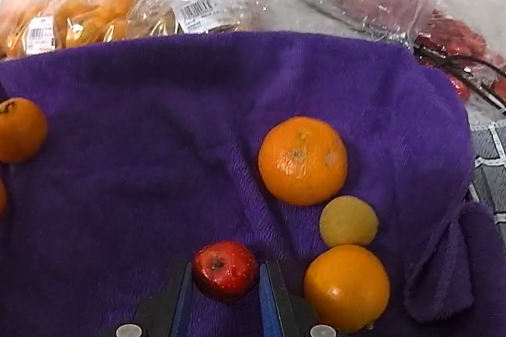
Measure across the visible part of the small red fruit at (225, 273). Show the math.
Real size ≈ 2.2 cm
Edges: (225, 241), (225, 301)
Size in pixels = 301 - 241 = 60 px
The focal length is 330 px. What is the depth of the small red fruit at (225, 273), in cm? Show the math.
Distance = focal length × real size / size in pixels = 330 × 2.2 / 60 = 12.1 cm
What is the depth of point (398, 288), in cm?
12.5
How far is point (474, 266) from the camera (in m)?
0.103
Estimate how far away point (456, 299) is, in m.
0.101
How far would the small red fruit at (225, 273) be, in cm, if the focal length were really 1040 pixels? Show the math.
Distance = focal length × real size / size in pixels = 1040 × 2.2 / 60 = 38.1 cm
